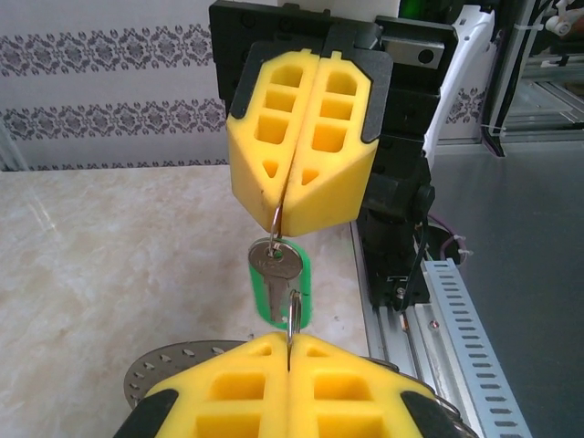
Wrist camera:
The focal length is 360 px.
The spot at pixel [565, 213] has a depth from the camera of 0.53m.
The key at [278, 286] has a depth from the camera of 0.12m.
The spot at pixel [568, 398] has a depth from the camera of 0.33m.
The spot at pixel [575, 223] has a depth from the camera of 0.52m.
